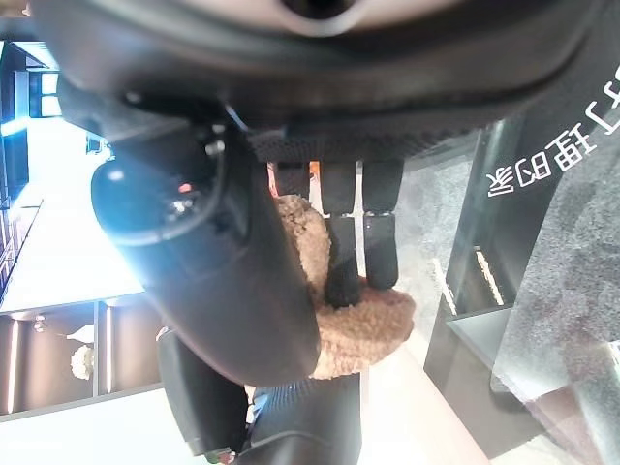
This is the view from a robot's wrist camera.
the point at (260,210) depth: 0.07 m.
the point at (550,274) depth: 0.25 m.
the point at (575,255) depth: 0.23 m.
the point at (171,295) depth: 0.06 m.
